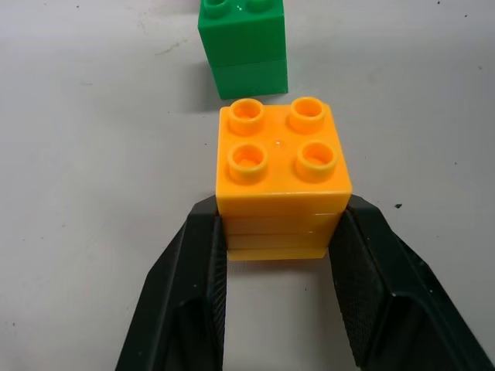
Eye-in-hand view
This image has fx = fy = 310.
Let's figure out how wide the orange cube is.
1.3 in
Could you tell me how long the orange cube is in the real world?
1.9 in
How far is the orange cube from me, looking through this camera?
3.0 in
